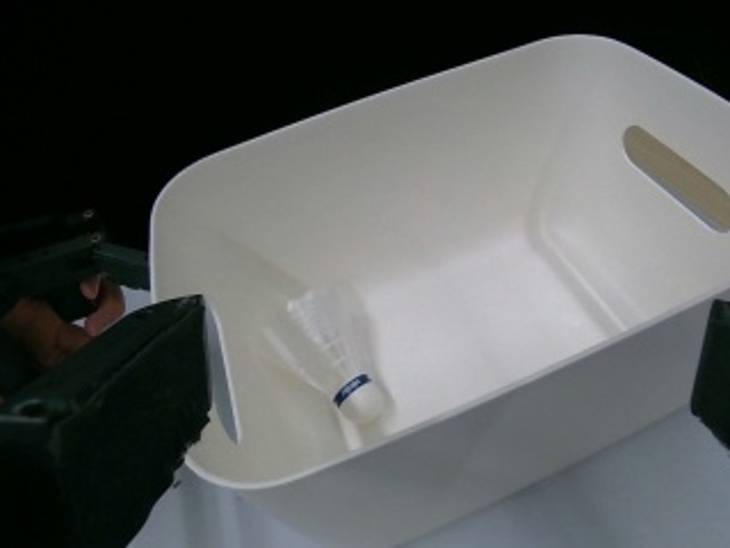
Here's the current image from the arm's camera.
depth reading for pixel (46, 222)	27 centimeters
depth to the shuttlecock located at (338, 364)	32 centimeters
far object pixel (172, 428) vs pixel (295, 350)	Pixel (295, 350)
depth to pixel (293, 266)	33 centimeters
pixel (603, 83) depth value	28 centimeters
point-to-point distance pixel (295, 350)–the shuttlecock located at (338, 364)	3 centimeters
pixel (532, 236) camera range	37 centimeters
